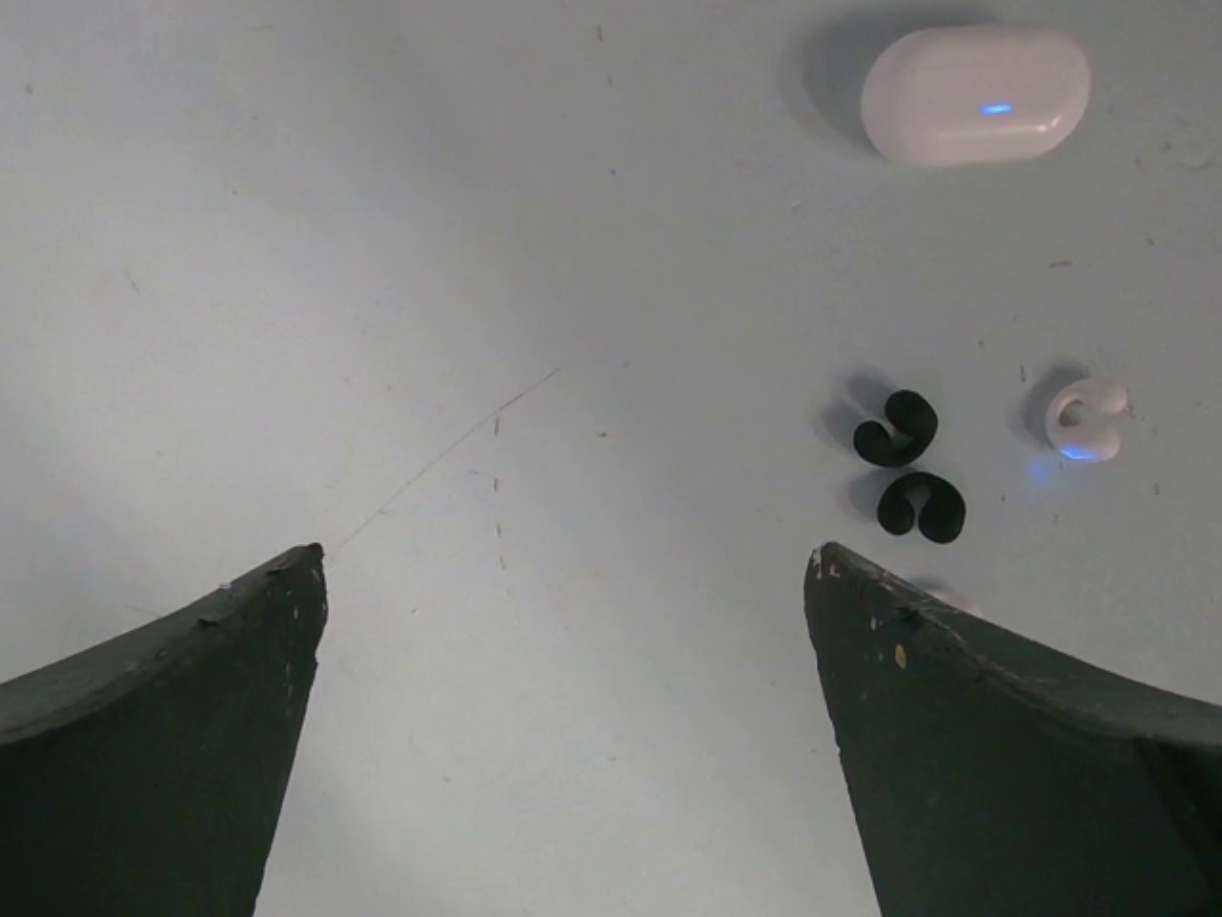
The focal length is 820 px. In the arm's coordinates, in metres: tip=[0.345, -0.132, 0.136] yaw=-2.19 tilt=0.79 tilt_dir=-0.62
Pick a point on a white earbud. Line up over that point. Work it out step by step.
White earbud: pixel (1085, 440)
Spot straight below the gripper: (566, 485)
Offset right in the image ≈ 0.171 m
Offset up in the image ≈ 0.014 m
Image right, in the arm's axes = (cos(yaw), sin(yaw)) = (cos(-2.19), sin(-2.19)) = (-0.580, -0.814)
Image up, in the arm's axes = (-sin(yaw), cos(yaw)) = (0.814, -0.580)
Move = offset right × image right + offset up × image up = 0.171 × (-0.580, -0.814) + 0.014 × (0.814, -0.580) = (-0.088, -0.147) m
Target = tip + move = (0.345, -0.132) + (-0.088, -0.147) = (0.257, -0.279) m
Distance to move = √((-0.088)² + (-0.147)²) = 0.171 m
Lined up before the move (within 0.02 m)? 0.171 ≥ 0.02, so no
